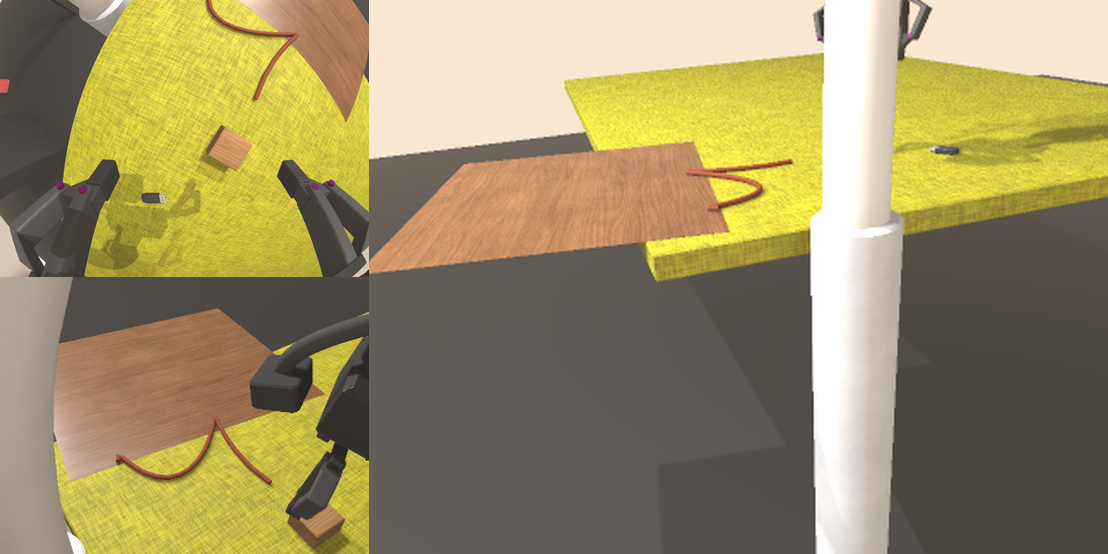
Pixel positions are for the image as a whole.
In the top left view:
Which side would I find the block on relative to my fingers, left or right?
Right, judging by the image.

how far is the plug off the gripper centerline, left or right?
5.9 cm left.

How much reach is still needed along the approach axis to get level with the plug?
Something like 10.0 cm.

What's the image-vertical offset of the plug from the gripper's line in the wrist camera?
Shift 13.5 cm down to line up.

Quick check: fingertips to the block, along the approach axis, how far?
10.1 cm along the approach axis.

